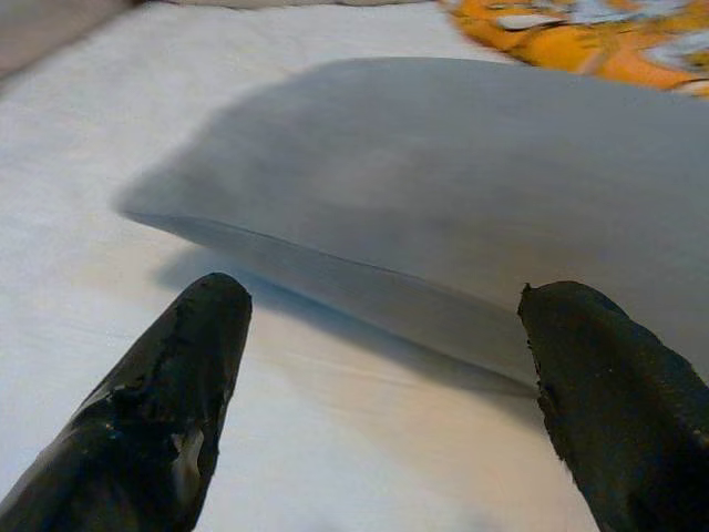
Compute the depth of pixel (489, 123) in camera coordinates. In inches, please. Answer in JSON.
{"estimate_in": 9.1}

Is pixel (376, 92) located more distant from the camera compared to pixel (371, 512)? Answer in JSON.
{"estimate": true}

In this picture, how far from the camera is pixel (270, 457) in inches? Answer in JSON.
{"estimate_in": 9.9}

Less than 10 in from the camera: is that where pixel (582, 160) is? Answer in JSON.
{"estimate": true}

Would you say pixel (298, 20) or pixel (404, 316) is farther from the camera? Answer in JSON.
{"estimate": "pixel (298, 20)"}

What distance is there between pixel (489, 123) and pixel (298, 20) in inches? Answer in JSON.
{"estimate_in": 32.9}

